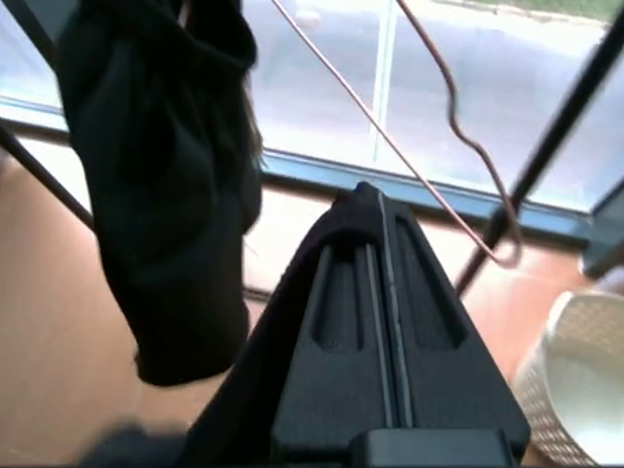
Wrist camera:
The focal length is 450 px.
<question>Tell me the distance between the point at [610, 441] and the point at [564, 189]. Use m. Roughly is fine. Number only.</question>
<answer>0.64</answer>
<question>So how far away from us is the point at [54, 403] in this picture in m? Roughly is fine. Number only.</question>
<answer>1.21</answer>
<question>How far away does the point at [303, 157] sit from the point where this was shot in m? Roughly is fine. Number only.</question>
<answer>1.35</answer>
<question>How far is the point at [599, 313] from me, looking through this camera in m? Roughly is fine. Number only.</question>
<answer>0.97</answer>
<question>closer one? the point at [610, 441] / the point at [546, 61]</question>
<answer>point at [546, 61]</answer>
